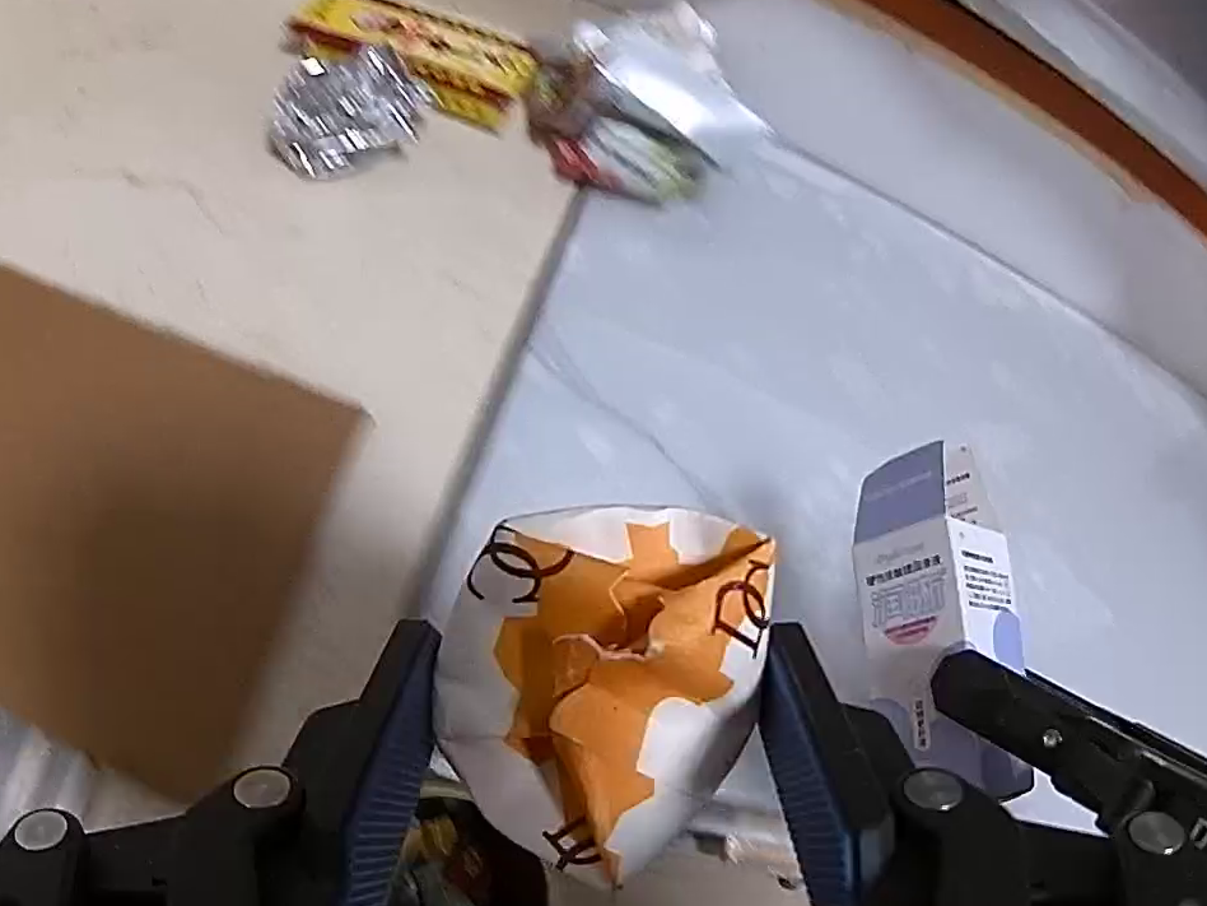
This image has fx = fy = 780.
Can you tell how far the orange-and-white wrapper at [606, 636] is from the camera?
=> 10.1 cm
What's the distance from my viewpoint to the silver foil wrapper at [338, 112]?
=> 36.5 cm
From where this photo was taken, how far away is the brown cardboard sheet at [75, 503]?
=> 25.9 cm
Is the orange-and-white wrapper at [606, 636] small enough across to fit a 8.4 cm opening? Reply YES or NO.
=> YES
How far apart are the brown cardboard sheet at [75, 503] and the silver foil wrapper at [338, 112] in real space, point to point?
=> 23.2 cm
